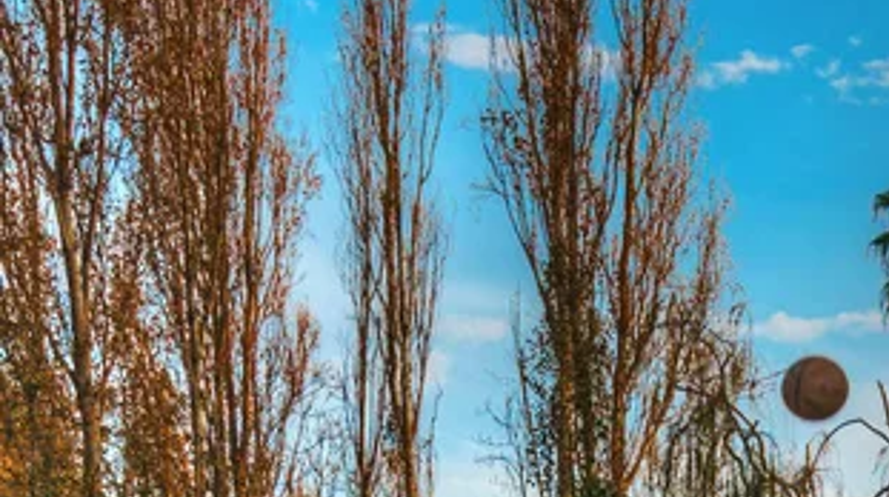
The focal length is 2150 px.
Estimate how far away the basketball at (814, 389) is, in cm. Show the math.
Endpoints: (780, 389), (849, 389)
Real size ≈ 31.1 cm
Size in pixels = 849 - 780 = 69 px
Depth = focal length · real size / size in pixels = 2150 · 31.1 / 69 = 969.1 cm
